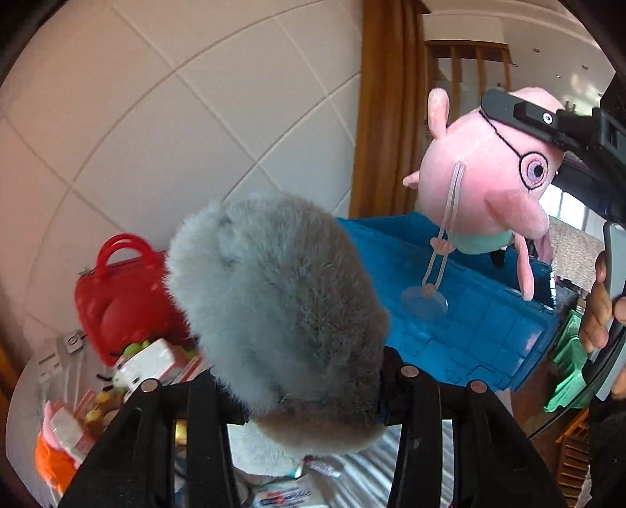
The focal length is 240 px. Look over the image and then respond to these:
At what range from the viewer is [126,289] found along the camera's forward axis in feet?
1.237

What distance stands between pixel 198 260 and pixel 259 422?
6.6cm

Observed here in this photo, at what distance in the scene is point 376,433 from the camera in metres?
0.076

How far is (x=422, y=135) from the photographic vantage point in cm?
118.0

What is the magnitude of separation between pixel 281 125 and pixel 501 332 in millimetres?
842

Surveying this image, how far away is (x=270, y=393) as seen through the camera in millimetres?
75

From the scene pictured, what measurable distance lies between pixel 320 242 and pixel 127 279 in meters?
0.482

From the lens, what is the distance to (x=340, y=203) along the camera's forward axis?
1056 millimetres

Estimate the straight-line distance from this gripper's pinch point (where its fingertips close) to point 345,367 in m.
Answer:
0.053

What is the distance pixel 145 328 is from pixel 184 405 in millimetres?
465

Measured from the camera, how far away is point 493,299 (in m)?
0.310

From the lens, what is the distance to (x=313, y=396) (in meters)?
0.076

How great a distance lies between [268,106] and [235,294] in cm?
79.6

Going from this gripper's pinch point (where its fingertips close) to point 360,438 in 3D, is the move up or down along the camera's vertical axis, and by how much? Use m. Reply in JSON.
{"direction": "down", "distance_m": 0.033}

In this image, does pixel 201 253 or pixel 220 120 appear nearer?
pixel 201 253

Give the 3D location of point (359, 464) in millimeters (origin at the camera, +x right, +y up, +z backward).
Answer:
(83, -348, -304)

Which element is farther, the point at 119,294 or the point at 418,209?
the point at 418,209

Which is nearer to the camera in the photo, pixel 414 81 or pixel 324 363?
pixel 324 363

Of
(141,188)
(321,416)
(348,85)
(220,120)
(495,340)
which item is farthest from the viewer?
(348,85)

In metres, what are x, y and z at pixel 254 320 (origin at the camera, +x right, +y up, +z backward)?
(-0.019, -0.019, -0.079)

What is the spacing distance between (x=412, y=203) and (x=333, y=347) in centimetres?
132.9

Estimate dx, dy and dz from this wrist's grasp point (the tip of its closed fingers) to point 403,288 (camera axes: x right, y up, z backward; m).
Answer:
(0.188, -0.015, -0.332)

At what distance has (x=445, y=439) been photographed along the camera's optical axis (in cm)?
32.9

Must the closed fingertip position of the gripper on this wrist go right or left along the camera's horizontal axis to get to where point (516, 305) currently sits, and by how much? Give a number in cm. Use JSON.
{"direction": "right", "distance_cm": 32.9}

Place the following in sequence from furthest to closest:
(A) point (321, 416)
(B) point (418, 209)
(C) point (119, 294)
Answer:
(B) point (418, 209)
(C) point (119, 294)
(A) point (321, 416)

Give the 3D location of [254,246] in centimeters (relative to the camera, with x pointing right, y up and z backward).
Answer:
(-2.0, 0.6, -8.3)

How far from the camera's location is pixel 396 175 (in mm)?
1035
